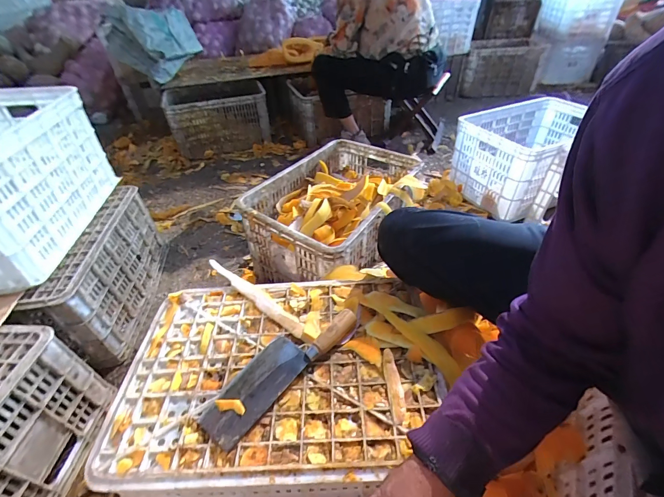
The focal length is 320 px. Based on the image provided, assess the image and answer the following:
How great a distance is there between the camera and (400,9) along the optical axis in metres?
1.506

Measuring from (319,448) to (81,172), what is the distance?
3.071ft

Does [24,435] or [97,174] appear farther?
[97,174]

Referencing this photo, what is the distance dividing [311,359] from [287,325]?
9.1 cm

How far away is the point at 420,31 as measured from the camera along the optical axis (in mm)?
1595

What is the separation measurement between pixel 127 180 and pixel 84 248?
83.5 cm

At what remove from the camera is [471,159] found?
4.270ft

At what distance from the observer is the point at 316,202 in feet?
3.102

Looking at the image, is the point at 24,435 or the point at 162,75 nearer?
the point at 24,435

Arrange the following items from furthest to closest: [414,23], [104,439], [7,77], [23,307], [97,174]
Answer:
[7,77] → [414,23] → [97,174] → [23,307] → [104,439]

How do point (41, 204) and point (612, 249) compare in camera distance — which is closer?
point (612, 249)

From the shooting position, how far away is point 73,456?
67.8 cm

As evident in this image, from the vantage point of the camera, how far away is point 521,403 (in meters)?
0.316

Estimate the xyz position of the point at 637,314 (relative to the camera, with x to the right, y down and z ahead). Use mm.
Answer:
(205, 44, 217)

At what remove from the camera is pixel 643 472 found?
373 mm

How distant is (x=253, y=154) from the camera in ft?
5.782

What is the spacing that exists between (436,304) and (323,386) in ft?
0.995

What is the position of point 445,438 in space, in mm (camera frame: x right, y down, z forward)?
(108, 180, 308)

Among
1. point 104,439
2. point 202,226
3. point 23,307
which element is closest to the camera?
point 104,439

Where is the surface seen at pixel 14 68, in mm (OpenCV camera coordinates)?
(-1761, -1002, 1802)

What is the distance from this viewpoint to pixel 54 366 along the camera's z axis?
63.7 cm

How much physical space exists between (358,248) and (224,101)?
1147 millimetres

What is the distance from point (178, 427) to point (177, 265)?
767mm
